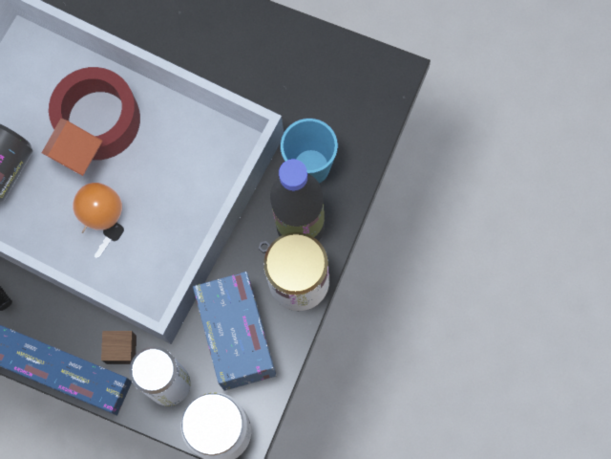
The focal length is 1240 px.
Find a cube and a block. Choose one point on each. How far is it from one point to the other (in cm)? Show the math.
Cube: at (72, 146), depth ≈ 147.2 cm
Block: at (118, 347), depth ≈ 148.1 cm
Offset in the image plane ≈ 24.5 cm
Depth offset = 148.1 - 147.2 = 0.9 cm
Total distance = √(offset in the image plane² + depth offset²) = √(24.5² + 0.9²) = 24.5 cm
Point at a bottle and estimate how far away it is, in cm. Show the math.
Pixel: (297, 201)
Opposite edges: (270, 200), (323, 200)
Apparent size = 323 - 270 = 53 px
True size ≈ 5.9 cm
Distance from the camera = focal length · true size / apparent size = 1240 · 5.9 / 53 = 138.0 cm
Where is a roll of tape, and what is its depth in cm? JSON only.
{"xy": [95, 83], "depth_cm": 156.6}
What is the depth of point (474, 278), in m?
2.15
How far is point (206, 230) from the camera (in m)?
1.55
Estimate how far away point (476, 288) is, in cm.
215.1
